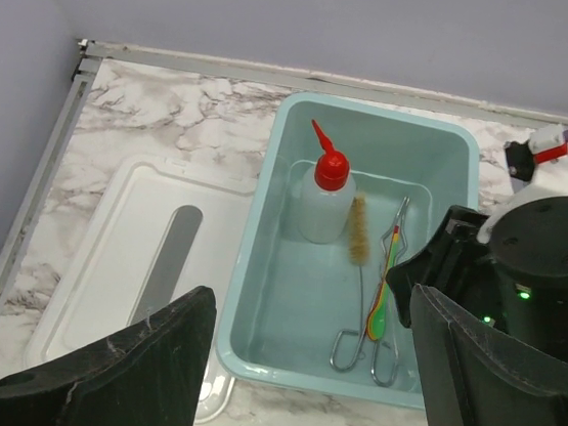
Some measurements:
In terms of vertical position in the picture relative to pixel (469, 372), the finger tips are further up.
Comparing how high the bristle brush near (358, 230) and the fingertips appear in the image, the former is higher.
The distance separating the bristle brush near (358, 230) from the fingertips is 40.3cm.
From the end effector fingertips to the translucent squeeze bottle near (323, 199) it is 31.8cm.
